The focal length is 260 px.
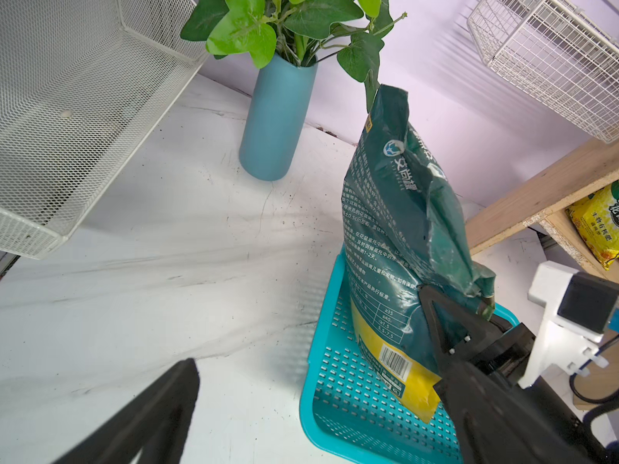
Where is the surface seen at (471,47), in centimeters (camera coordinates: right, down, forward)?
(30.0, -31.9, 45.3)

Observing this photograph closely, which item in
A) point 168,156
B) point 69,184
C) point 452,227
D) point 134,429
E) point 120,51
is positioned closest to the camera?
point 134,429

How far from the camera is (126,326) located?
0.337 m

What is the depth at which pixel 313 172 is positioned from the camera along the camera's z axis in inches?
22.31

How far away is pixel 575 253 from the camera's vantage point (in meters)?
0.396

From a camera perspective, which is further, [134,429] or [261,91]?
[261,91]

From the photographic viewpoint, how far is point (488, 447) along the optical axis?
0.075 metres

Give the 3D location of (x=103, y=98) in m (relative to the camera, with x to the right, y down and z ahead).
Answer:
(-0.244, -0.149, 0.328)

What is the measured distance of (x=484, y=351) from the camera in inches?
8.24

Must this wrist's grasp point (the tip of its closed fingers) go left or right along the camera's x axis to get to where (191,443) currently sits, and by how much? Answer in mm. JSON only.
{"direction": "left", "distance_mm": 138}

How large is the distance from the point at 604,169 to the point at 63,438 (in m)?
0.731

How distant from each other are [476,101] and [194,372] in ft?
2.154

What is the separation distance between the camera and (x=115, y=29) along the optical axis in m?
0.375

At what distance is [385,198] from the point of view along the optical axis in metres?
0.244

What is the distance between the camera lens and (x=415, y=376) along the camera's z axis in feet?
0.914

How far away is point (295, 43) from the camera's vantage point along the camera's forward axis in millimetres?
315

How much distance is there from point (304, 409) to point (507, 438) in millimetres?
246

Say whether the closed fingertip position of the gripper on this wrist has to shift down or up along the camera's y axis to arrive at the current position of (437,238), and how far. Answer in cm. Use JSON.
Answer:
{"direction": "up", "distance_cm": 4.4}

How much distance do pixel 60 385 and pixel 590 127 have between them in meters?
0.773

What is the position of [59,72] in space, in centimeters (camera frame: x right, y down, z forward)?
(-28.2, -17.0, 31.6)

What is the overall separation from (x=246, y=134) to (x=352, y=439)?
438 mm

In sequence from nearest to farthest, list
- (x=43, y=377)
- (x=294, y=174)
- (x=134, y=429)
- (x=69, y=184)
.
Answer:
1. (x=134, y=429)
2. (x=69, y=184)
3. (x=43, y=377)
4. (x=294, y=174)

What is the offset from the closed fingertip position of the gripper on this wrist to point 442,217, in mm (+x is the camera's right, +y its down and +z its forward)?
(107, -61, 119)

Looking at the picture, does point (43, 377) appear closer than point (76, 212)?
No

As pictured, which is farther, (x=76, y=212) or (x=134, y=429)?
(x=76, y=212)

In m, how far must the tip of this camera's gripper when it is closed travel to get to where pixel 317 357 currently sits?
0.211

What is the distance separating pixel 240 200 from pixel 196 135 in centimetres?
15.2
